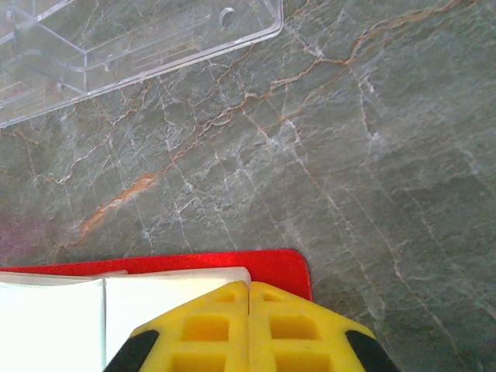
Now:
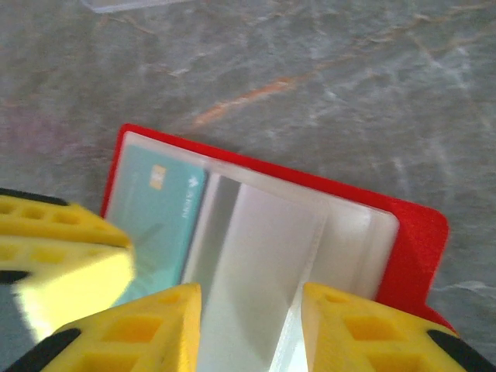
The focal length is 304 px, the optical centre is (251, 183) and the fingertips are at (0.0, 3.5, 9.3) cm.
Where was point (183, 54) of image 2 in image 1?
[64, 161]
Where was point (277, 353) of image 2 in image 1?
out of view
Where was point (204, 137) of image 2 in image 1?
[94, 244]
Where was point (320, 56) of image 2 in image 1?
[174, 147]
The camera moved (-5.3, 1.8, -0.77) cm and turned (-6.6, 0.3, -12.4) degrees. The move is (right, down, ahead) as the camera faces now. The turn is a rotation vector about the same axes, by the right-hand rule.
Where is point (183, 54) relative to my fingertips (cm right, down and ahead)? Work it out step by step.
Match in image 1: (64, 161)
Lens distortion: small
Without the rotation = (64, 161) rotated by (6.6, -0.3, 12.4) degrees = (71, 84)
Parallax in x = 71 - 183 = -112 px
Pixels from centre = 71 - 251 = -180 px
Depth = (focal length * move right - pixels from centre * move ahead) / parallax = (304 * (-5.3) - (-180) * (-0.77)) / (-112) = (-1611.2 - 138.6) / (-112) = -1749.8 / (-112) = 15.6 cm
Right of the camera = (x - centre x) * depth / focal length = (183 - 251) * 15.6 / 304 = -3.5 cm
Down from the camera = (y - centre y) * depth / focal length = (54 - 183) * 15.6 / 304 = -6.6 cm
From the fingertips = (right, down, depth) - fingertips = (-3.5, -6.6, 15.6) - (0.0, 3.5, 9.3) = (-3.5, -10.1, 6.3) cm
Is that point where the fingertips would close? no
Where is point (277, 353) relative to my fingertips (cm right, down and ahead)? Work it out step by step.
Match in image 1: out of view, so can't triangulate
Depth by eye ~ 9.8 cm
Right of the camera = (x - centre x) * depth / focal length = (277 - 251) * 9.8 / 304 = 0.8 cm
Down from the camera = (y - centre y) * depth / focal length = (353 - 183) * 9.8 / 304 = 5.5 cm
From the fingertips = (right, down, depth) - fingertips = (0.8, 5.5, 9.8) - (0.0, 3.5, 9.3) = (0.8, 2.0, 0.5) cm
Is that point where the fingertips would close? no
